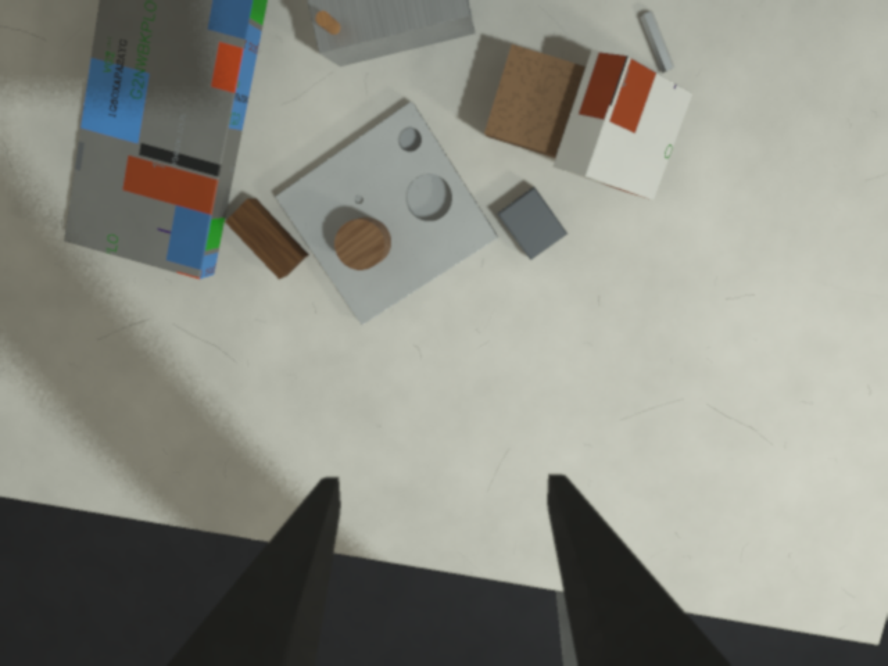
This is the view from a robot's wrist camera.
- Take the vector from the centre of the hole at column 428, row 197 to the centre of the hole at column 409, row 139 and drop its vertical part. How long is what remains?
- 3.8 centimeters
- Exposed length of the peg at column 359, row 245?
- 2.6 centimeters
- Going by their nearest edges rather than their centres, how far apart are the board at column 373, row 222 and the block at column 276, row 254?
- 0.6 centimeters
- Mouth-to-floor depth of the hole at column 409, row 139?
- 1.1 centimeters
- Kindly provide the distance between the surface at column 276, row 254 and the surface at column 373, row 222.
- 7.4 centimeters
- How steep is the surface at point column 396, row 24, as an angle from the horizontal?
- 0°
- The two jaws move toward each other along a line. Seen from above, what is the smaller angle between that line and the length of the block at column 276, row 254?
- 48°
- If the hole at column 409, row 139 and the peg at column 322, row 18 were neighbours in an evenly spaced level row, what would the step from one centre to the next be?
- 7.1 centimeters
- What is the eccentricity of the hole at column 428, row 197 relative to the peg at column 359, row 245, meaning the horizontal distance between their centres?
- 4.9 centimeters
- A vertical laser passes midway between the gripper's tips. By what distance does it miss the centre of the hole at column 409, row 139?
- 9.4 centimeters
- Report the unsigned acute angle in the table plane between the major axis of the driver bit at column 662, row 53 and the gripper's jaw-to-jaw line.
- 66°
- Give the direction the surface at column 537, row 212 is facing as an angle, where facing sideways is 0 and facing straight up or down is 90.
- 90°
